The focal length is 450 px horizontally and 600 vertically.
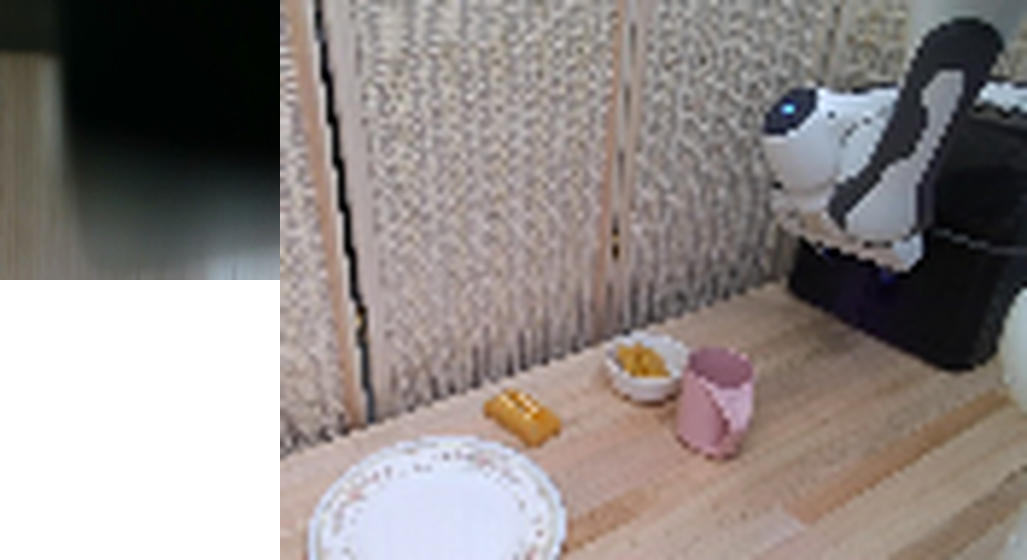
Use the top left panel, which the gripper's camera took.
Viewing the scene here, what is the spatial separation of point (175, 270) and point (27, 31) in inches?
3.29

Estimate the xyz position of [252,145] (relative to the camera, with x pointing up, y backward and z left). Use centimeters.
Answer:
(-0.2, -17.3, -4.2)

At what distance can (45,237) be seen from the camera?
6.38 inches

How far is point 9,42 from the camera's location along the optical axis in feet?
0.54

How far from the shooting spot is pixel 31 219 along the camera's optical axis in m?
0.16

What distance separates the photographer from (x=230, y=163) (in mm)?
172

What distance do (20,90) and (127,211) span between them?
0.05m

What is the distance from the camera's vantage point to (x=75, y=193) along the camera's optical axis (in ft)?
0.54

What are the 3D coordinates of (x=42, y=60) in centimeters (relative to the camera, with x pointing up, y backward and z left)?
(2.2, -16.6, 3.6)

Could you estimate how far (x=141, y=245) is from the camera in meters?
0.17

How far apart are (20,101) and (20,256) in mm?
42

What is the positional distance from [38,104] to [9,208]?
0.03 m

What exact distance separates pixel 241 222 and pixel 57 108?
75 millimetres

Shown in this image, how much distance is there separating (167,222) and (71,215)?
35 mm

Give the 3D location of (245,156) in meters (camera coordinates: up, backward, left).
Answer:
(-0.005, -0.173, -0.039)

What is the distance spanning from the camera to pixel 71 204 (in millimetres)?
164

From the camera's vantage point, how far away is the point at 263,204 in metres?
0.17

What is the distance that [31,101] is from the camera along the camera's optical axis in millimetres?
165
